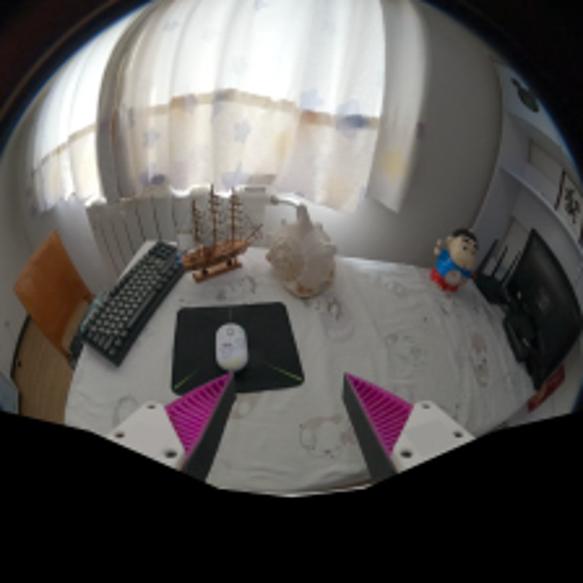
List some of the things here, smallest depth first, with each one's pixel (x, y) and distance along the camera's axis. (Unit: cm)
1. black keyboard: [121, 318]; 37.5 cm
2. white computer mouse: [230, 339]; 40.3 cm
3. black mouse pad: [274, 360]; 42.2 cm
4. wooden model ship: [222, 232]; 51.4 cm
5. large conch shell: [303, 256]; 51.8 cm
6. cartoon boy figurine: [456, 258]; 56.4 cm
7. white radiator: [121, 230]; 74.1 cm

